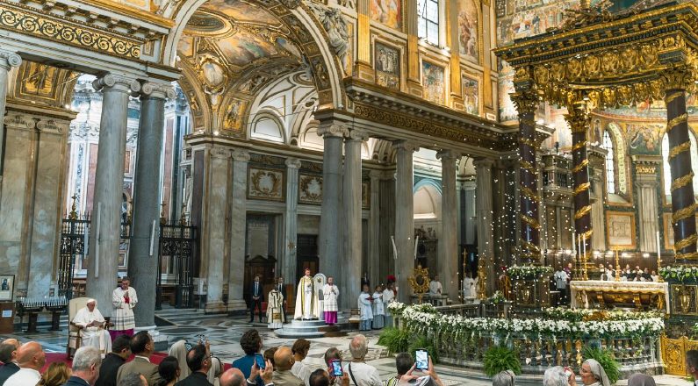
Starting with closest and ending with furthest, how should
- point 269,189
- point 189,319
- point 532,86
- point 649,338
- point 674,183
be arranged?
point 649,338 → point 674,183 → point 532,86 → point 189,319 → point 269,189

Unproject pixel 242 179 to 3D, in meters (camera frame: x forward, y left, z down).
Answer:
(22.02, 4.08, -0.52)

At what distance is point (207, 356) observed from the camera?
4.27 meters

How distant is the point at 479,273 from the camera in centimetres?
1777

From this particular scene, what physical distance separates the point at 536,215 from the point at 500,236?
802 cm

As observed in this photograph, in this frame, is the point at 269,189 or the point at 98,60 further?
the point at 269,189

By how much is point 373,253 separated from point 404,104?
29.9ft

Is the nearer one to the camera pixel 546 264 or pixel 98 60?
pixel 98 60

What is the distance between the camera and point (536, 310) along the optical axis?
1390cm

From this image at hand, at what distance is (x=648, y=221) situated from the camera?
27094mm

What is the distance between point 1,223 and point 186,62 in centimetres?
855

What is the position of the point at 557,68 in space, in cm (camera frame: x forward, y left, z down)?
(1498, -546, -324)

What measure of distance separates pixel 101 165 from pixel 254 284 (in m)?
7.93

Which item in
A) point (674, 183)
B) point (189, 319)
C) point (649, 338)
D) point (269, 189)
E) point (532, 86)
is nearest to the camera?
point (649, 338)

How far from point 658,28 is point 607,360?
7993 millimetres

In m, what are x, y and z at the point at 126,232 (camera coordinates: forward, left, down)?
(20.55, 7.95, 1.40)

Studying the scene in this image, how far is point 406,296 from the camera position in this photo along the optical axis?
719 inches

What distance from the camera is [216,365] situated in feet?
18.2

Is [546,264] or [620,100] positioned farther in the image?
[546,264]

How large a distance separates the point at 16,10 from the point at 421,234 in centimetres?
1979

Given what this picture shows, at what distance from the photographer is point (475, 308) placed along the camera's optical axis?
14.6 metres

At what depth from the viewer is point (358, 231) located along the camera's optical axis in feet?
56.6

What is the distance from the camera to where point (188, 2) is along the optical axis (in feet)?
44.3
